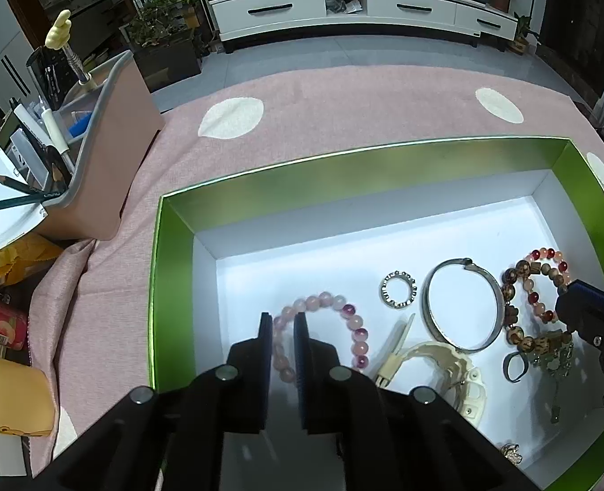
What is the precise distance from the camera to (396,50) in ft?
3.860

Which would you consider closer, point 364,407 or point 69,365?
point 364,407

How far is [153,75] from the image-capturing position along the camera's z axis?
1.118 m

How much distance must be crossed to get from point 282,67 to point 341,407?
1401 millimetres

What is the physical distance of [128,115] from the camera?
0.669 ft

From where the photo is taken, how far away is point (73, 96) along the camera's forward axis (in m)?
0.183

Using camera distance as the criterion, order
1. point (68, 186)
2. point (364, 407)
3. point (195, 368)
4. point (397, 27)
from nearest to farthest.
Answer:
point (364, 407)
point (195, 368)
point (68, 186)
point (397, 27)

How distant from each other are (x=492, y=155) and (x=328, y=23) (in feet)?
5.250

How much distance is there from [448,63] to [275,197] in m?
1.644

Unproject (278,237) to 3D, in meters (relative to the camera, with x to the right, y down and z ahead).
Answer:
(-0.014, -0.005, 0.164)

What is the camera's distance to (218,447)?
0.050m

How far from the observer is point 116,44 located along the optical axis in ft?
6.602

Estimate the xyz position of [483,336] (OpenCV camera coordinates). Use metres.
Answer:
(0.115, 0.056, 0.138)

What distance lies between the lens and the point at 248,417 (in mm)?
63

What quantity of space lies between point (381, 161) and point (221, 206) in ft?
0.264

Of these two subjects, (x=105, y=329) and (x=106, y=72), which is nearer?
(x=105, y=329)

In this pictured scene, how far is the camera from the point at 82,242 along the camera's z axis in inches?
7.41

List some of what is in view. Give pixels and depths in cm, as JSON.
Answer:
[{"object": "pink organizer bin", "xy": [115, 145], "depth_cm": 19.2}]
